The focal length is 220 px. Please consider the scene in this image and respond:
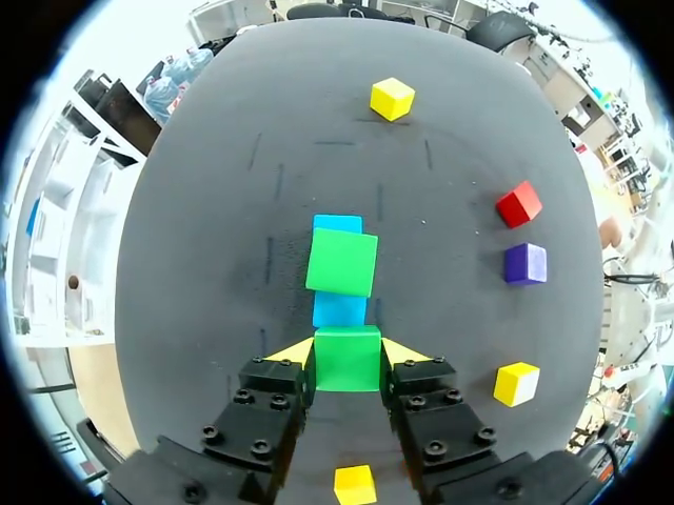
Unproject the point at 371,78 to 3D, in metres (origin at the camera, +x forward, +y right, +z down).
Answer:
(0.202, 0.029, -0.216)

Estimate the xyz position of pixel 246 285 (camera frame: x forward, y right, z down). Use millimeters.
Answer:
(157, -77, 22)

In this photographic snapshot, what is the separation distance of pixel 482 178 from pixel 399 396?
0.206 meters

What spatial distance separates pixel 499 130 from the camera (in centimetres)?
19.4

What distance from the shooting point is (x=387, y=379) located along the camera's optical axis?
78 mm

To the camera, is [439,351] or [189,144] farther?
[189,144]

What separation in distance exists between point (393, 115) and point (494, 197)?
12.6cm

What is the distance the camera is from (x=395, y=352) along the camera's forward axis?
0.280 ft

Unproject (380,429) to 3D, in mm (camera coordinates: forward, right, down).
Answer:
(137, 27, 138)

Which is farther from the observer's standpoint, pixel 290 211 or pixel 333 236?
pixel 290 211

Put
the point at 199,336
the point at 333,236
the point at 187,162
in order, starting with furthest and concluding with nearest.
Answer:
the point at 187,162
the point at 199,336
the point at 333,236

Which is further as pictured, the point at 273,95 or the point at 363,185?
the point at 273,95

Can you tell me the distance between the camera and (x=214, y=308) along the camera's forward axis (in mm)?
153

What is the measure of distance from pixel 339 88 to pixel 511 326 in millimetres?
300

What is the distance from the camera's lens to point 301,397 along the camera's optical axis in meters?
0.067

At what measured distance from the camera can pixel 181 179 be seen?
0.175 metres

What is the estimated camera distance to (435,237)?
166mm

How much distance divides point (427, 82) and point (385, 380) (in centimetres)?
31.3

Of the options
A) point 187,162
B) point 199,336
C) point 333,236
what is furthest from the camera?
point 187,162

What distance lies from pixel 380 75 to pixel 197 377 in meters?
0.379

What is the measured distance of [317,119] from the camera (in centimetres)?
18.7

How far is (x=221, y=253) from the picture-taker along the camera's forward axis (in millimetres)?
161

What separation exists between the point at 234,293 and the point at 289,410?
12.4 centimetres
